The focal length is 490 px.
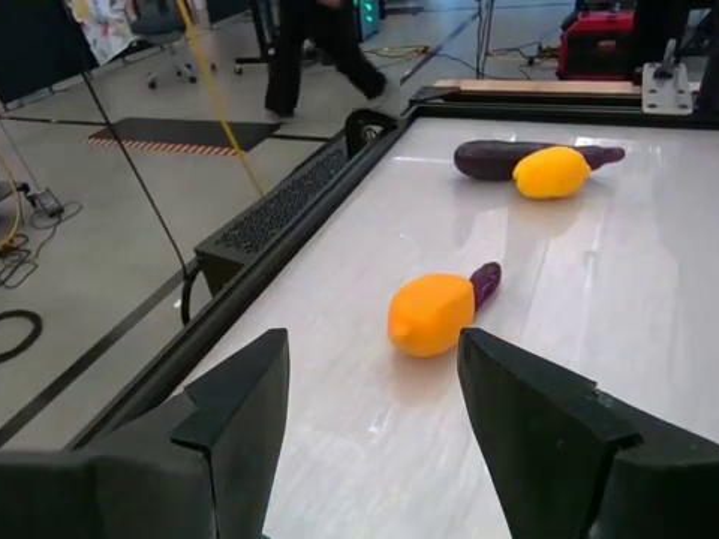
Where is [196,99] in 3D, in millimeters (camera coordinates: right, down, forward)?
(-1336, -1396, 3919)

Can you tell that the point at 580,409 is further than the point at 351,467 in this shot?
No

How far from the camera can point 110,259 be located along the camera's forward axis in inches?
83.77

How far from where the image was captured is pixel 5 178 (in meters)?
2.83

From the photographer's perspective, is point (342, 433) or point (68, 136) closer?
point (342, 433)

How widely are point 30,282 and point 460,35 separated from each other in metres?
4.03

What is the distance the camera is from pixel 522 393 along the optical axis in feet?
0.26

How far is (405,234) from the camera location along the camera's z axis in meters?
0.47

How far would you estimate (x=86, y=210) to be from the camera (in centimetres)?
254.3

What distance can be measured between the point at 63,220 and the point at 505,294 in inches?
105.98

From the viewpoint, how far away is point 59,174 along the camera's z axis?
2983 millimetres

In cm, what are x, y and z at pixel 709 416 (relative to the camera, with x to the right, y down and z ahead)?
(20.1, 8.5, 28.7)

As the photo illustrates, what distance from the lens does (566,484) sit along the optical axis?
0.07 m

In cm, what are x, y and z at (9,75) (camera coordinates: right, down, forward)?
(-319.3, -177.3, 423.1)

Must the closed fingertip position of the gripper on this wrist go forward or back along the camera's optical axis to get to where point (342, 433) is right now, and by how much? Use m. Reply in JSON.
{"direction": "forward", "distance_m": 0.191}

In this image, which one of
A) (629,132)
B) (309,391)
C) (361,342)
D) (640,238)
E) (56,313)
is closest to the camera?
(309,391)

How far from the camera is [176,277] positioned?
196.5cm

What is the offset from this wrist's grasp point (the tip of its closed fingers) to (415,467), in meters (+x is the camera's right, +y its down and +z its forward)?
(0.028, 0.093, 0.168)

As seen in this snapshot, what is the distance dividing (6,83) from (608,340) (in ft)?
17.85

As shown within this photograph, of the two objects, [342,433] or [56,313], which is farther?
[56,313]

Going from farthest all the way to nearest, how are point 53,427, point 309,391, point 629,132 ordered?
point 53,427, point 629,132, point 309,391

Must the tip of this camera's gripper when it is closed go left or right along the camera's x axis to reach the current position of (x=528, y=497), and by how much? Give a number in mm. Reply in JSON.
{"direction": "right", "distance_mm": 23}

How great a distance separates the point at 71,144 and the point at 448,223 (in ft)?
12.38

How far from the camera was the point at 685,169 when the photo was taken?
0.51 meters

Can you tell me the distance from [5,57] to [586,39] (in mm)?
4742

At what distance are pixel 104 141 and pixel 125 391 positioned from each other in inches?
142.67

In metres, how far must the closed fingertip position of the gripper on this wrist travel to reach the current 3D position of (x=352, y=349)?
0.25
